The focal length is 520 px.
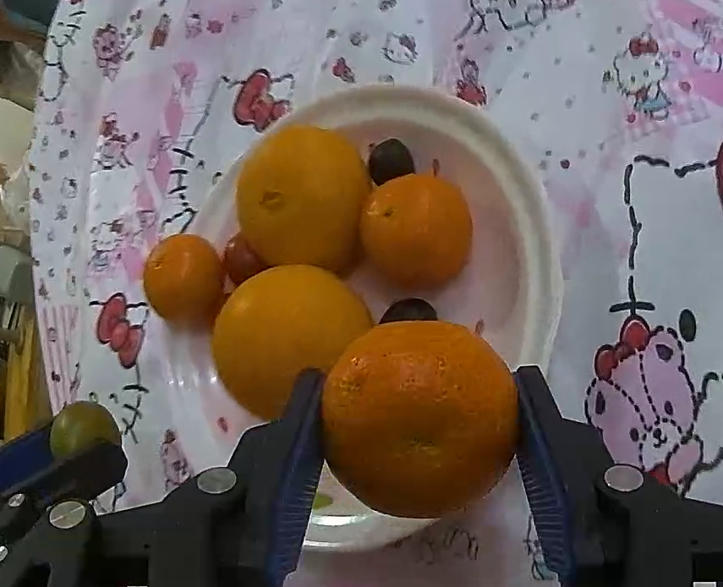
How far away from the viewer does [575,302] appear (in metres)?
0.166

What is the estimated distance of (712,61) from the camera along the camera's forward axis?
0.470 ft

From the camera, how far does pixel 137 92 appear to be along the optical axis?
35.8cm

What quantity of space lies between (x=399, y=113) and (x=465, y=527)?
0.168 meters

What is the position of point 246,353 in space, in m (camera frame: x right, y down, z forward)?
(-0.041, 0.022, 0.184)

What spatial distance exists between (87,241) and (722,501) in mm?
370

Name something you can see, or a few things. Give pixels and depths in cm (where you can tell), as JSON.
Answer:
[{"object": "green fruit", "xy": [83, 425]}, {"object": "orange", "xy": [421, 418], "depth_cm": 9.7}, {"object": "plate", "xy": [533, 230], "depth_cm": 16.8}]

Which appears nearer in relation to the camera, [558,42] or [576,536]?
[576,536]

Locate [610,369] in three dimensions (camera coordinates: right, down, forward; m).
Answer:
(0.079, 0.026, 0.153)

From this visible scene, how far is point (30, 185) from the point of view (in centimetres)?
39.0

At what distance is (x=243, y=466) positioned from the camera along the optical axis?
0.087 metres

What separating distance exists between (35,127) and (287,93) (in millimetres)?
273

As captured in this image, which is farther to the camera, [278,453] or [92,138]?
[92,138]

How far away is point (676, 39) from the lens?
153mm

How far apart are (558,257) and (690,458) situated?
0.078 metres

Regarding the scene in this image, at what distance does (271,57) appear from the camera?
299 mm

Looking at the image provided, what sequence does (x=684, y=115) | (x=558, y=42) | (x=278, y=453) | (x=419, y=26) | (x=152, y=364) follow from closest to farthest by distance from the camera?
(x=278, y=453) < (x=684, y=115) < (x=558, y=42) < (x=419, y=26) < (x=152, y=364)

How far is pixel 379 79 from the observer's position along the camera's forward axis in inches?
9.48
